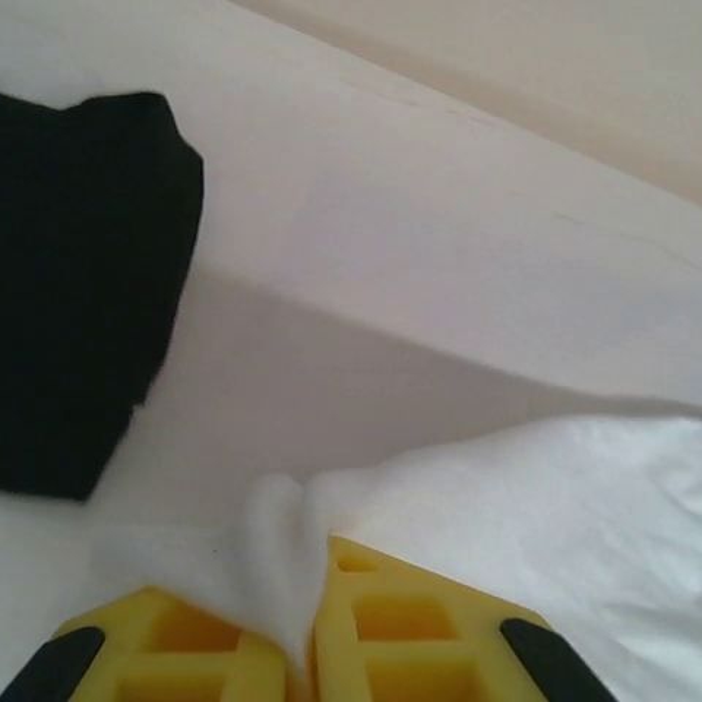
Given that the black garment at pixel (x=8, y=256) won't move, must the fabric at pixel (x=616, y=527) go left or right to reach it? left
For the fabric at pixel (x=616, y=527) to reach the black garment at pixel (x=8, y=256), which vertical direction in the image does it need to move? up
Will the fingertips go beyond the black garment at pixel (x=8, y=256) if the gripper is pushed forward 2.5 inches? no
